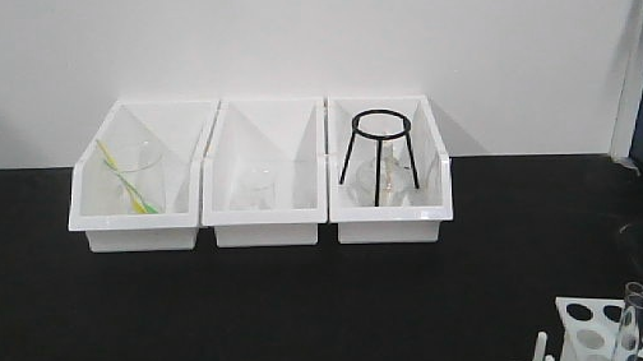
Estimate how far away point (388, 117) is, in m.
0.97
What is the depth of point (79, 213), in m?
0.77
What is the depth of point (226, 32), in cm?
91.5
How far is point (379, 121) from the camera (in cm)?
96.6
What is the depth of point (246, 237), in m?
0.80
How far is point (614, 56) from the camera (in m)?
0.96
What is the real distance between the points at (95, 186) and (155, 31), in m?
0.24
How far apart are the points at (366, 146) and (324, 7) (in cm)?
22.9
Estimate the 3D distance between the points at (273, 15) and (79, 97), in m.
0.32
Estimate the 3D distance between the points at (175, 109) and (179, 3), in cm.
16.2
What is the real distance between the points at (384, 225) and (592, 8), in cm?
45.6
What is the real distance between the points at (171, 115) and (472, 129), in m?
0.47
